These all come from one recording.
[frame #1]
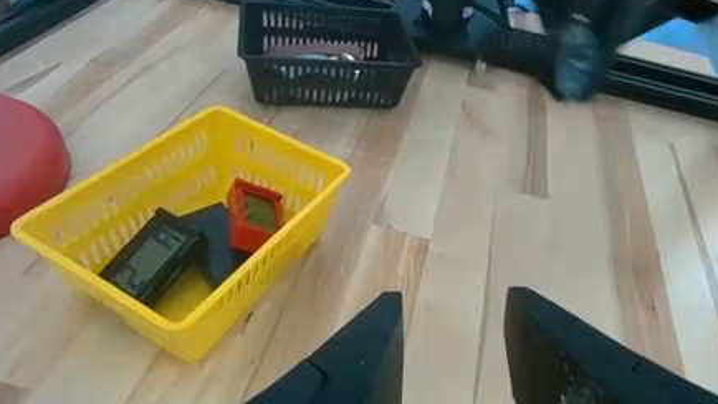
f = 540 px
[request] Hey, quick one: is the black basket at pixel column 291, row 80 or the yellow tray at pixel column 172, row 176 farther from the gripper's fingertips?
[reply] The black basket.
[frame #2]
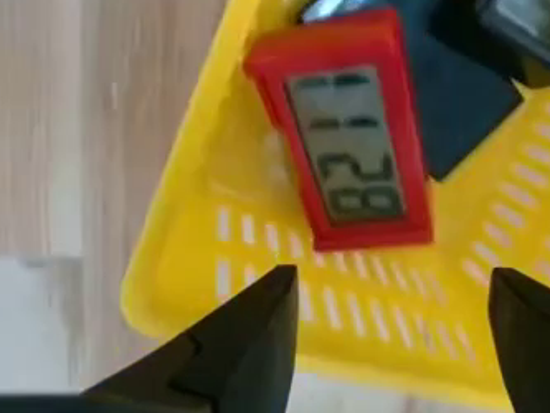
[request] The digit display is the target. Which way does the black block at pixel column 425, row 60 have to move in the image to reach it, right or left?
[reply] Left.
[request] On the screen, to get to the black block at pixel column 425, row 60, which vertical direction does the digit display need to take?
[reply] Up.
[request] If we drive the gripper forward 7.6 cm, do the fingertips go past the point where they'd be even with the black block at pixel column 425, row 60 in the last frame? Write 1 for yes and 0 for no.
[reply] 1
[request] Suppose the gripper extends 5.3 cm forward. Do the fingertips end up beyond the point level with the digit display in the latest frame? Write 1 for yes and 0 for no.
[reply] 1
